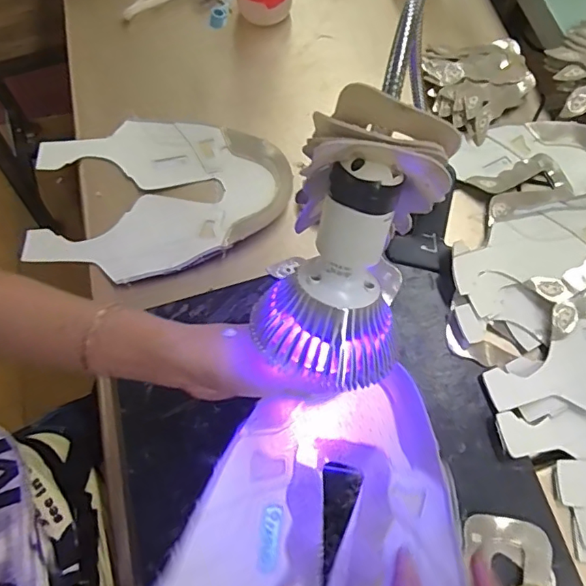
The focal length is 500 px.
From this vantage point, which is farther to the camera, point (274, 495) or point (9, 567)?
point (274, 495)

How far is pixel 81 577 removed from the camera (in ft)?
1.33

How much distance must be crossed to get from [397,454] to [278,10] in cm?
50.5

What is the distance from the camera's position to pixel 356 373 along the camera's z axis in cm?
28.6

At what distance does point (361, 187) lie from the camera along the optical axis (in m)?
0.24

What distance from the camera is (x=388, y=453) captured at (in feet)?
1.12

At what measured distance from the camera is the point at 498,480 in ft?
1.36

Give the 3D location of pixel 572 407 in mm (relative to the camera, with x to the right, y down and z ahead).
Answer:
(247, 98, 447)

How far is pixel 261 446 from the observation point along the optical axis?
0.35 m

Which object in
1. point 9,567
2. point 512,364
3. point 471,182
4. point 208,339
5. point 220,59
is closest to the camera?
point 9,567

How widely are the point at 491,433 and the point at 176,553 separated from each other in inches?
10.01

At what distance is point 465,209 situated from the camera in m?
0.51

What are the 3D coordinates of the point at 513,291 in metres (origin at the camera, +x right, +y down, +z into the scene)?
(0.212, -0.002, 0.473)

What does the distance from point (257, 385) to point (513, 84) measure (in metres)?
0.45

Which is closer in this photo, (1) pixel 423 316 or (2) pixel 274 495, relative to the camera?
(2) pixel 274 495

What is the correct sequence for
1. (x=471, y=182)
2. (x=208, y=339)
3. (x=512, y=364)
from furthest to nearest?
(x=471, y=182), (x=512, y=364), (x=208, y=339)

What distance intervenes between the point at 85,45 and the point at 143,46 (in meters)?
0.07

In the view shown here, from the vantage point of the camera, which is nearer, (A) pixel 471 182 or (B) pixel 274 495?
(B) pixel 274 495

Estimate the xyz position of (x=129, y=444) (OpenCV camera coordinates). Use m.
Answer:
(-0.125, 0.115, 0.425)

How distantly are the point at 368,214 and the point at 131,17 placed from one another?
492 mm

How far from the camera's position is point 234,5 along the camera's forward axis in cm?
57.2

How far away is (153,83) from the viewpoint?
59.3 cm

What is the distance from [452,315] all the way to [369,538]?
0.659 ft
